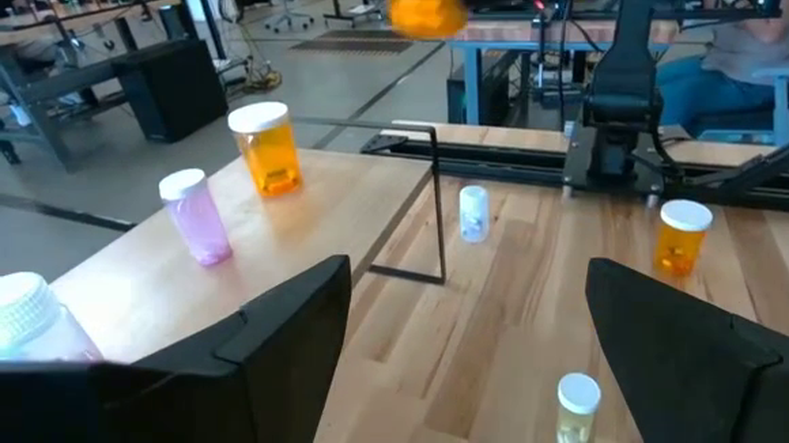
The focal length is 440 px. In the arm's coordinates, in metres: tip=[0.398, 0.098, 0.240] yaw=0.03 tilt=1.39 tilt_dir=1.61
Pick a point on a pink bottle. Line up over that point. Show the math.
Pink bottle: pixel (185, 196)
Spot straight below the gripper: below the picture
Error right in the picture ≈ -0.170 m
Error up in the picture ≈ 0.149 m
Picture right, in the arm's axes = (cos(yaw), sin(yaw)) = (cos(0.03), sin(0.03)) = (1.000, 0.030)
Picture up, in the arm's axes = (-sin(yaw), cos(yaw)) = (-0.030, 1.000)
Move = error right * picture right + error up * picture up = -0.170 * (1.000, 0.030) + 0.149 * (-0.030, 1.000) = (-0.174, 0.144) m
Target = tip + move = (0.398, 0.098) + (-0.174, 0.144) = (0.224, 0.242) m
Length of the move = sqrt((-0.174)^2 + 0.144^2) = 0.226 m
Already lined up (within 0.02 m)? 0.226 >= 0.02, so no
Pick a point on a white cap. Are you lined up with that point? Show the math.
White cap: pixel (684, 214)
Spot straight below the gripper: below the picture
Error right in the picture ≈ 0.222 m
Error up in the picture ≈ 0.285 m
Picture right, in the arm's axes = (cos(yaw), sin(yaw)) = (cos(0.03), sin(0.03)) = (1.000, 0.030)
Picture up, in the arm's axes = (-sin(yaw), cos(yaw)) = (-0.030, 1.000)
Move = error right * picture right + error up * picture up = 0.222 * (1.000, 0.030) + 0.285 * (-0.030, 1.000) = (0.213, 0.292) m
Target = tip + move = (0.398, 0.098) + (0.213, 0.292) = (0.611, 0.390) m
Length of the move = sqrt(0.213^2 + 0.292^2) = 0.361 m
Lined up (within 0.02 m)? 0.361 >= 0.02, so no
